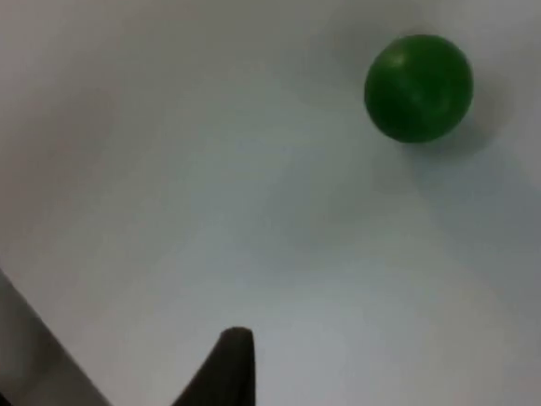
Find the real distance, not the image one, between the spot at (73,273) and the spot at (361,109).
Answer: roughly 16 cm
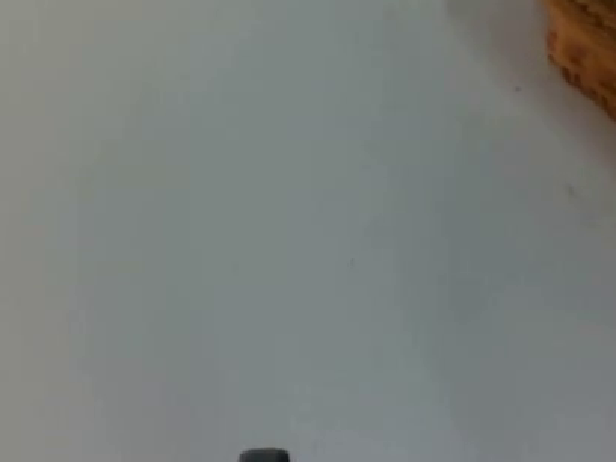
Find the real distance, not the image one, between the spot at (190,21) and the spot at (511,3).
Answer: roughly 17 cm
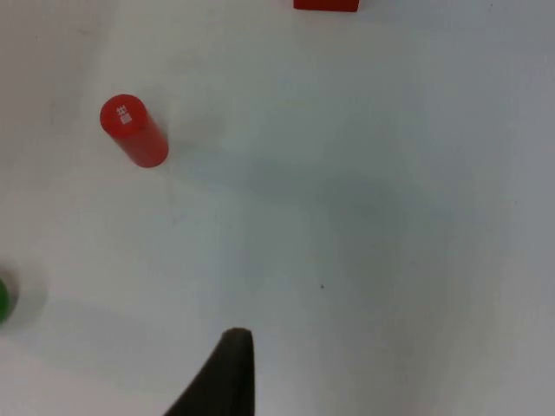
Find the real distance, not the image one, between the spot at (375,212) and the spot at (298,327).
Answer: roughly 10 cm
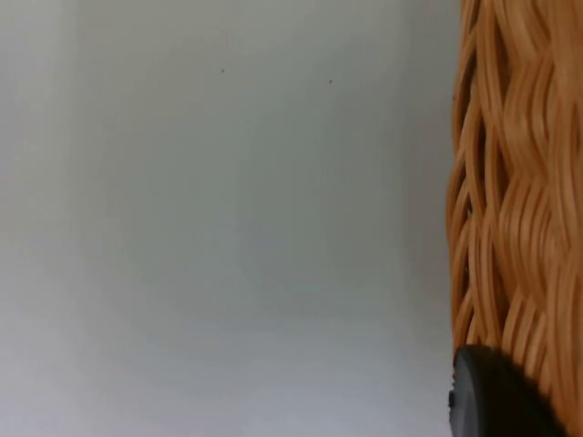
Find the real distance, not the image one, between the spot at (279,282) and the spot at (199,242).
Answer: roughly 4 cm
